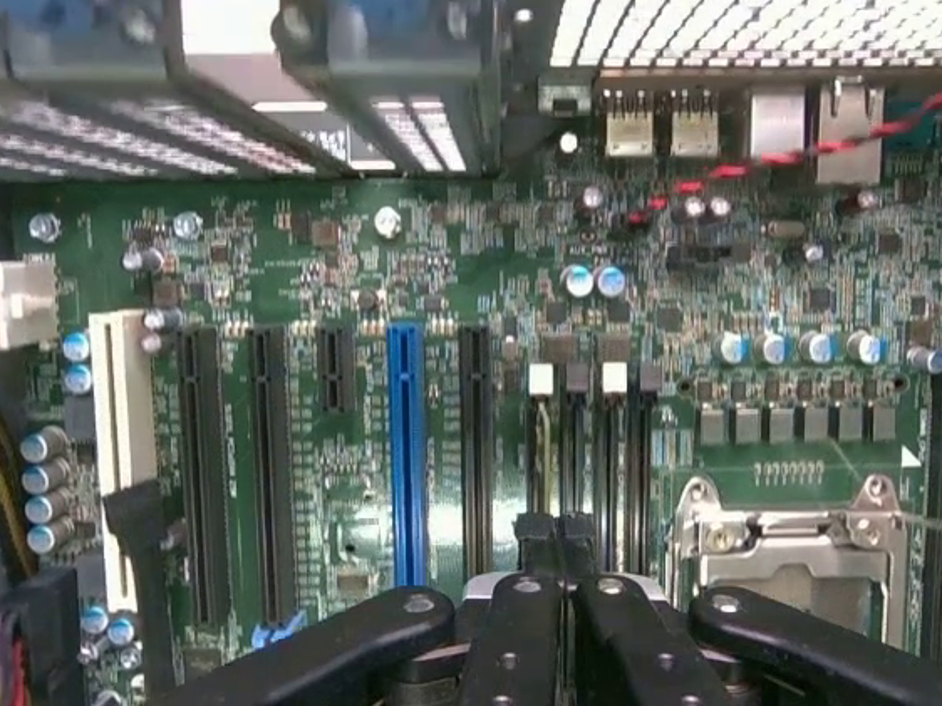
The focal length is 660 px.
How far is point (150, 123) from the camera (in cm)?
11.4
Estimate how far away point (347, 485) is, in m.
0.200
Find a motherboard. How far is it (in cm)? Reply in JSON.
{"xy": [320, 237], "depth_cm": 19.3}
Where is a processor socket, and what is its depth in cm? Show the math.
Location: (788, 545)
Edge pixels: (667, 546), (906, 562)
Size in pixels = √((906 - 667)² + (562 - 546)²) = 240 px
True size ≈ 7.6 cm
Depth = focal length · true size / size in pixels = 660 · 7.6 / 240 = 20.9 cm
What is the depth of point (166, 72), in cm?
8.6
